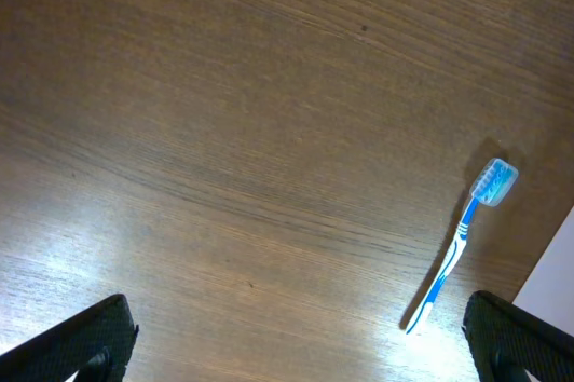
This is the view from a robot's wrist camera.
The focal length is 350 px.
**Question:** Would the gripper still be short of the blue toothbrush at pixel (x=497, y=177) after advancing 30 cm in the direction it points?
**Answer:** No

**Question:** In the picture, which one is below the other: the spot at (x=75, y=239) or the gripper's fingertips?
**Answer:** In the picture, the gripper's fingertips are below the spot at (x=75, y=239).

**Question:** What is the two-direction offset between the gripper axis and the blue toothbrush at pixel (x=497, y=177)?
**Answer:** You'd move 15.5 cm to the right and 4.2 cm down.

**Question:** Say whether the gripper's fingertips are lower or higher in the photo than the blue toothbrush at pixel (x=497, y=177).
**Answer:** In the photo, the gripper's fingertips appear lower than the blue toothbrush at pixel (x=497, y=177).

